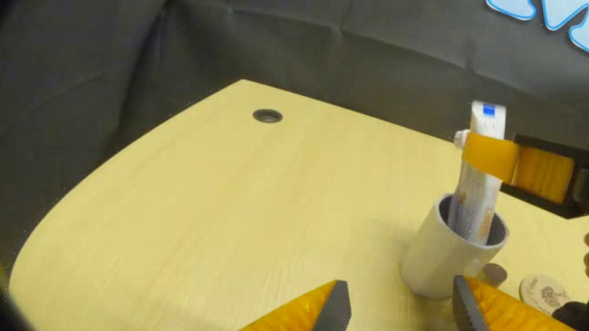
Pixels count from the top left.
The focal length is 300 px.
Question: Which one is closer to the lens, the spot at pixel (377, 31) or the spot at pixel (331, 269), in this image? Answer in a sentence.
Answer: Weighing the spot at pixel (377, 31) against the spot at pixel (331, 269) for camera distance, the nearer is the spot at pixel (331, 269).

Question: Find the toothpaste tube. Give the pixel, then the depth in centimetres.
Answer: (477, 189), 20.3 cm

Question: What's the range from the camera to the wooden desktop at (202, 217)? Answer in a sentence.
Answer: From the viewpoint of this photo, the wooden desktop at (202, 217) is 34.9 cm away.

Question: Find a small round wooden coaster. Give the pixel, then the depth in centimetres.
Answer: (544, 293), 25.3 cm

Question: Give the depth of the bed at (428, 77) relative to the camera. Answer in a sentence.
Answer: The camera can't see the bed from here.

